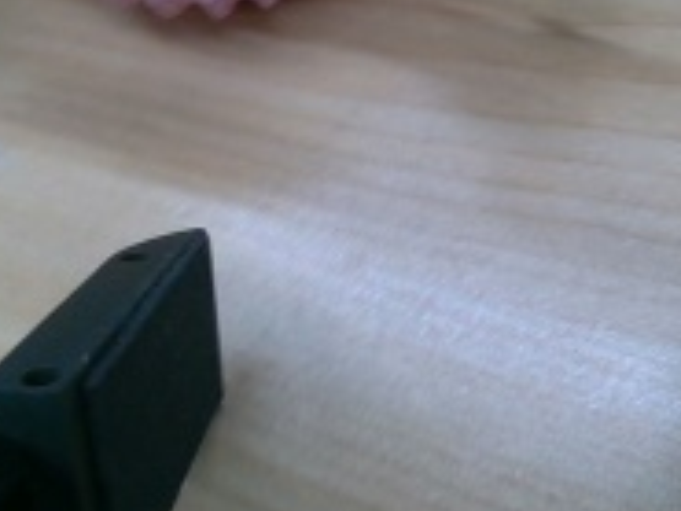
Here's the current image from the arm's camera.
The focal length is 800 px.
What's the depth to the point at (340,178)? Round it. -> Measured from the camera, the point at (340,178) is 5 inches away.
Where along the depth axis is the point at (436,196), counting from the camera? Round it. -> The point at (436,196) appears at a camera distance of 5 inches.
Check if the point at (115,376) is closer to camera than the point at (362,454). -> yes
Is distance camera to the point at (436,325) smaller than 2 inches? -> no
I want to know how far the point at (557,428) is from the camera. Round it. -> In this image, the depth of the point at (557,428) is roughly 4 inches.
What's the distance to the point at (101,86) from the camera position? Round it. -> The camera is separated from the point at (101,86) by 5 inches.
